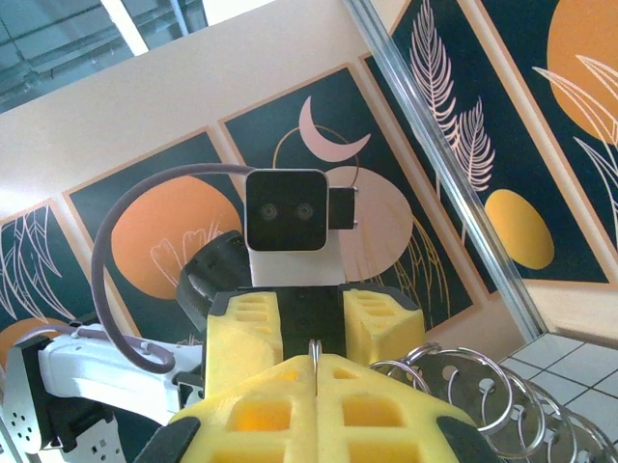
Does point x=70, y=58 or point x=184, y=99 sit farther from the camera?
I'd go with point x=70, y=58.
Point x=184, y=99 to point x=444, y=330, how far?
Roughly 75.3 cm in a straight line.
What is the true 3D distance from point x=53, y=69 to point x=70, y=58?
Around 13.7 cm, point to point.
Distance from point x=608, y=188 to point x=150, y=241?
Looks like 79.6 cm.
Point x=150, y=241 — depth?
Maybe 78.2 cm.
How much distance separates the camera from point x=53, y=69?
About 253.4 cm.
